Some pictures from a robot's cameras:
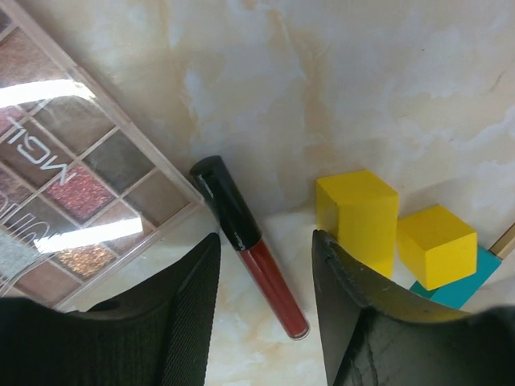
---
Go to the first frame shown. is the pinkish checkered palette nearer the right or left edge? left
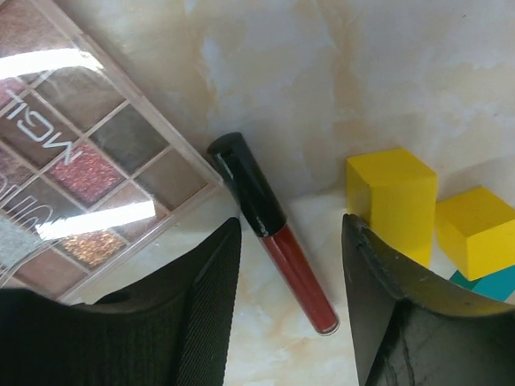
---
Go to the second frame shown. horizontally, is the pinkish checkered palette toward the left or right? left
